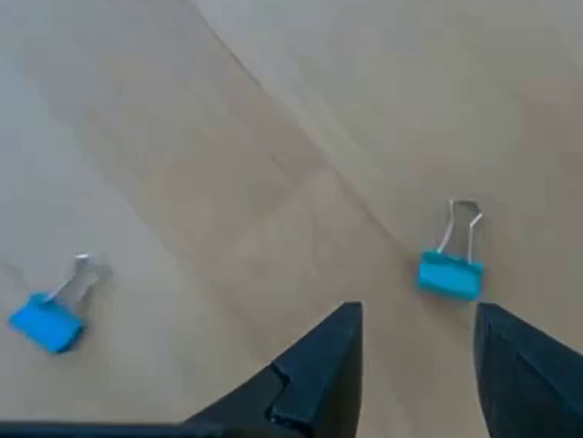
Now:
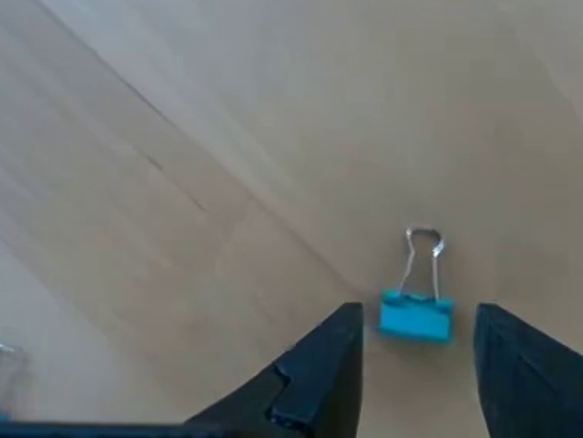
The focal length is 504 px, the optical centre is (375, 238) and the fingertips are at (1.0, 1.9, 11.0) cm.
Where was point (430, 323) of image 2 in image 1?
[463, 281]
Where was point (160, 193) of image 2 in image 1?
[246, 151]
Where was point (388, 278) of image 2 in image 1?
[431, 240]
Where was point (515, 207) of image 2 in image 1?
[546, 190]
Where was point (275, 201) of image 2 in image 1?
[343, 167]
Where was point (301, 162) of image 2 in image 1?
[367, 135]
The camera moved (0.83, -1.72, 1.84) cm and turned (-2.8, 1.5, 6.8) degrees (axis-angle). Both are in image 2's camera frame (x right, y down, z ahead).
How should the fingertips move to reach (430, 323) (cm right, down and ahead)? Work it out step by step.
Same point in image 1: (463, 281)
Lens distortion: small
Without the rotation = (463, 281) rotated by (2.8, -1.5, -6.8) degrees = (452, 246)
Shift in y = 246 - 323 = -77 px
Pixels from centre = 246 - 238 = 8 px
Depth = (focal length * move down - pixels from centre * move ahead) / shift = (504 * (-1.72) - 8 * 1.84) / (-77) = (-866.88 - 14.72) / (-77) = -881.6 / (-77) = 11.4 cm
Right of the camera = (x - centre x) * depth / focal length = (430 - 375) * 11.4 / 504 = 1.2 cm
Down from the camera = (y - centre y) * depth / focal length = (323 - 238) * 11.4 / 504 = 1.9 cm
Offset = (right, down, depth) - fingertips = (1.2, 1.9, 11.4) - (1.0, 1.9, 11.0) = (0.2, 0.0, 0.4) cm
Between the fingers? yes
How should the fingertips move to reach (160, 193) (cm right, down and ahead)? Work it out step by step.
Same point in image 1: (246, 151)
Lens distortion: small
Without the rotation = (246, 151) rotated by (2.8, -1.5, -6.8) degrees = (220, 142)
Shift in x = 220 - 160 = 60 px
Pixels from centre = 220 - 375 = -155 px
Depth = (focal length * move right - pixels from centre * move ahead) / shift = (504 * 0.83 - (-155) * 1.84) / 60 = (418.32 - (-285.2)) / 60 = 703.52 / 60 = 11.7 cm
Right of the camera = (x - centre x) * depth / focal length = (160 - 375) * 11.7 / 504 = -5.0 cm
Down from the camera = (y - centre y) * depth / focal length = (193 - 238) * 11.7 / 504 = -1.0 cm
Offset = (right, down, depth) - fingertips = (-5.0, -1.0, 11.7) - (1.0, 1.9, 11.0) = (-6.0, -2.9, 0.7) cm
Between the fingers? no
